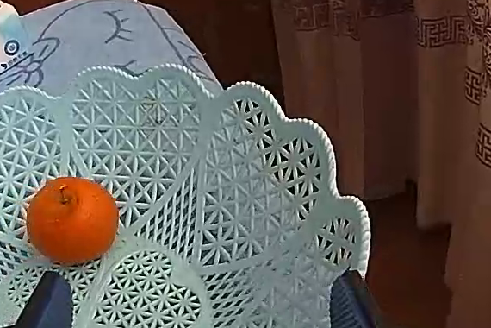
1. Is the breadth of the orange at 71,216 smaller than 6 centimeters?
Yes.
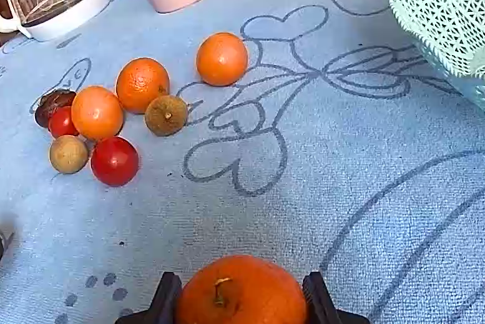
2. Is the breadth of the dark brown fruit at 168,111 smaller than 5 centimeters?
Yes.
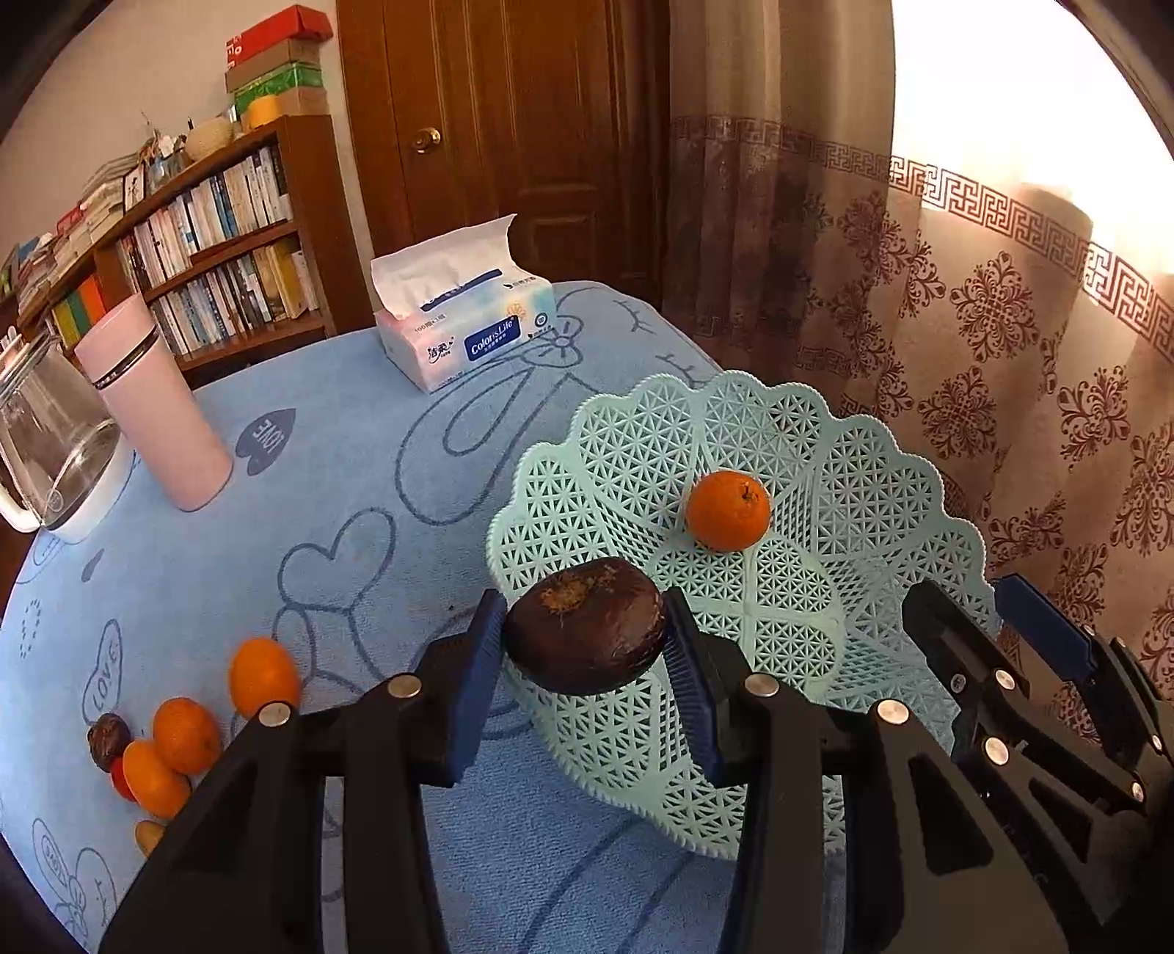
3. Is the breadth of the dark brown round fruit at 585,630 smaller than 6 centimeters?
Yes.
